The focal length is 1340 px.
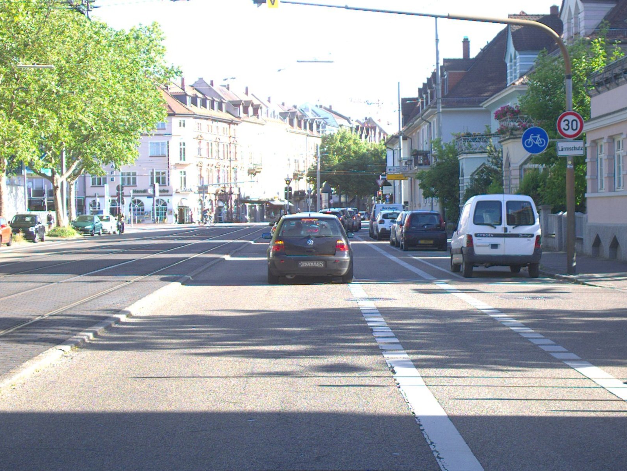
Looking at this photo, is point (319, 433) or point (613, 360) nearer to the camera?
point (319, 433)

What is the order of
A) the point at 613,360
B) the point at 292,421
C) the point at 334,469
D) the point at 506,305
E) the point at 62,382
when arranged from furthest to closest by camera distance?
the point at 506,305 → the point at 613,360 → the point at 62,382 → the point at 292,421 → the point at 334,469

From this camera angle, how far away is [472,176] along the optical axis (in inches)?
2770

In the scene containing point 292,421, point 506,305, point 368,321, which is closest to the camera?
point 292,421

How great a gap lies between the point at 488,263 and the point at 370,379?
676 inches

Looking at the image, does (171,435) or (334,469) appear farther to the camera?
(171,435)

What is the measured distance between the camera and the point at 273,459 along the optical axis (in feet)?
27.1

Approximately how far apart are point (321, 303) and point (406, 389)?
9.79 meters

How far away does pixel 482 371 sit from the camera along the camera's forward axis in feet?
40.9

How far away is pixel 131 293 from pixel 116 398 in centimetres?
1147

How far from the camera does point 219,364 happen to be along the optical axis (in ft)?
42.9

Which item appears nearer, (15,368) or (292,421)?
(292,421)

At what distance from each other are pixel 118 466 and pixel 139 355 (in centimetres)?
602

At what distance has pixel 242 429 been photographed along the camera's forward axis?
923 cm

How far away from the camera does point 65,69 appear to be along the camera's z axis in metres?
68.2

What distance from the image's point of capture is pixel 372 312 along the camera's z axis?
1906 cm

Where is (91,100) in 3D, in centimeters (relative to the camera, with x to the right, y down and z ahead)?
(-1215, -732, 7362)

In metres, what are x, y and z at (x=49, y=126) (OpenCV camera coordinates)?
(-14.80, -6.09, 75.37)

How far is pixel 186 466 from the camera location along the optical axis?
7967mm

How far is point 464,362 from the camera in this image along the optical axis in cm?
1317

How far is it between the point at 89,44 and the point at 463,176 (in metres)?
20.6

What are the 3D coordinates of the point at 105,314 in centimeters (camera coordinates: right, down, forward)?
(-276, 105, 1786)

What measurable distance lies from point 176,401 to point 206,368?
2027mm
